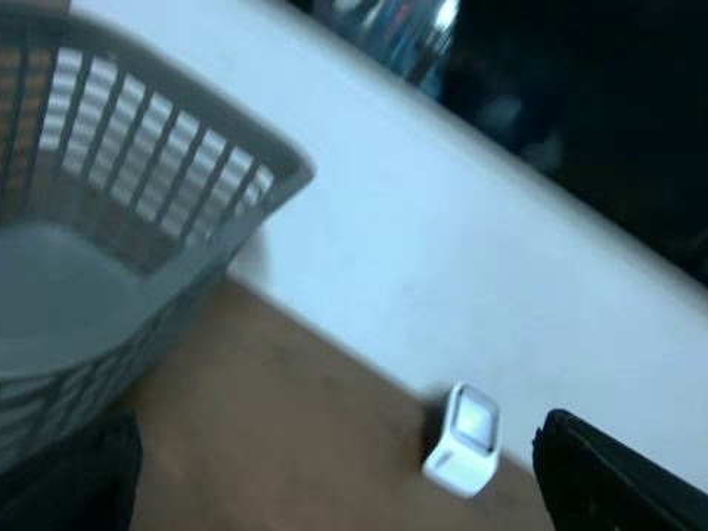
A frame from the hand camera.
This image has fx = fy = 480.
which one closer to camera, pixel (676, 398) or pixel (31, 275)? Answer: The closer one is pixel (31, 275).
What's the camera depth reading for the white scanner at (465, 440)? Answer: 64.8 centimeters from the camera.
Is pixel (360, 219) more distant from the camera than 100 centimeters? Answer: No.
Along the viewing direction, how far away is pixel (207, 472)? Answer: Its depth is about 47.2 centimeters.
